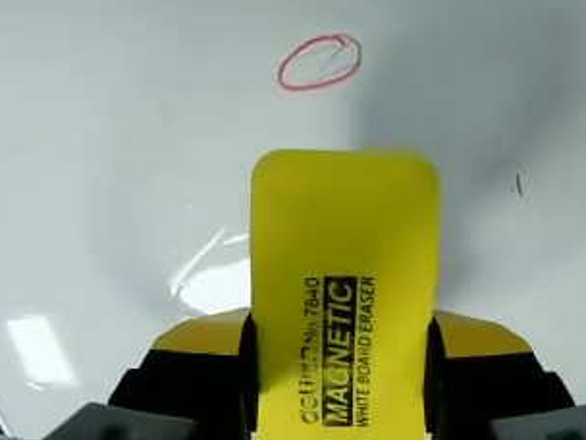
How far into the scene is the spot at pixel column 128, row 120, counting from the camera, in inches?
7.7 in.
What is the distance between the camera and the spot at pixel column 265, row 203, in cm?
9.4 cm.
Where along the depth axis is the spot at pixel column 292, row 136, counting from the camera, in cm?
18.1 cm.
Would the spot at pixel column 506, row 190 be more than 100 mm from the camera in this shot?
Yes.
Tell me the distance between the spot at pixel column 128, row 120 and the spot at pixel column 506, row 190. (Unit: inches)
7.5 in.
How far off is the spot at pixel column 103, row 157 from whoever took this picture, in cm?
20.2 cm.
